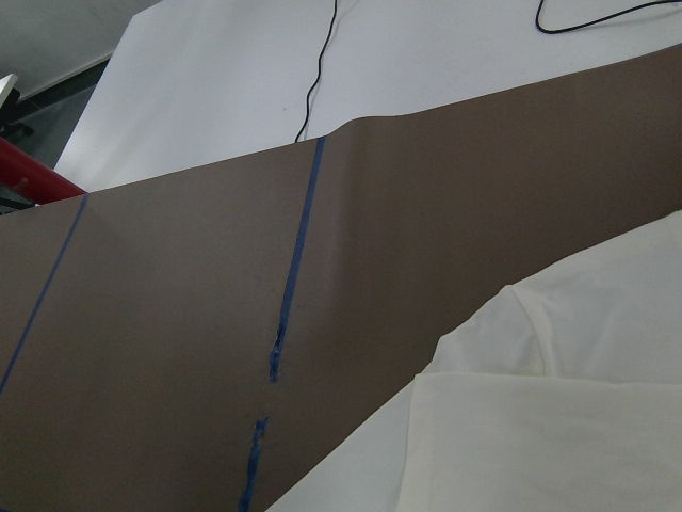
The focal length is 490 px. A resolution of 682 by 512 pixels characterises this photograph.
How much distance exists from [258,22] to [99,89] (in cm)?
48.7

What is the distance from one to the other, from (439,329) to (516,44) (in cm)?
40.8

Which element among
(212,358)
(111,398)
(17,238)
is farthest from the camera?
(17,238)

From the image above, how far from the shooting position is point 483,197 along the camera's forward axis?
1.266ft

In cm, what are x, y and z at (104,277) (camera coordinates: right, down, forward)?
(-28.5, 2.8, 59.2)

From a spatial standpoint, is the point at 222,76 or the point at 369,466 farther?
the point at 222,76

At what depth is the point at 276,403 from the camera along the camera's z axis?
392 mm

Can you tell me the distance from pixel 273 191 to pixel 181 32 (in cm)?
77.5

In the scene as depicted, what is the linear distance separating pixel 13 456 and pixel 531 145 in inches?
23.57

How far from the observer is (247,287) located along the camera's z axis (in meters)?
0.47

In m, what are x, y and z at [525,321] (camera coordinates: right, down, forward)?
(0.121, 0.044, 0.326)

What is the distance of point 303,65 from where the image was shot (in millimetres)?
792

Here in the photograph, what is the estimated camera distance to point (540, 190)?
1.198ft

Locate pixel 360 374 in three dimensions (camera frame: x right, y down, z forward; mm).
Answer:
(14, 90, 367)

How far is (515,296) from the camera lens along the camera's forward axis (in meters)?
0.34

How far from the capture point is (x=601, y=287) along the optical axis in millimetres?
313

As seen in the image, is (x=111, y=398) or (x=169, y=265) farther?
(x=169, y=265)

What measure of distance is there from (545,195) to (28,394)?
581 mm

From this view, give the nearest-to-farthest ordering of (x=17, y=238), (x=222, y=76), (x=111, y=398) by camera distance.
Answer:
1. (x=111, y=398)
2. (x=17, y=238)
3. (x=222, y=76)

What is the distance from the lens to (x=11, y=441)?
53.6 cm

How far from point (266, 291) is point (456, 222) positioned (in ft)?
0.60

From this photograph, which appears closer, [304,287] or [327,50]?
[304,287]

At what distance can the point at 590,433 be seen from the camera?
28.0cm
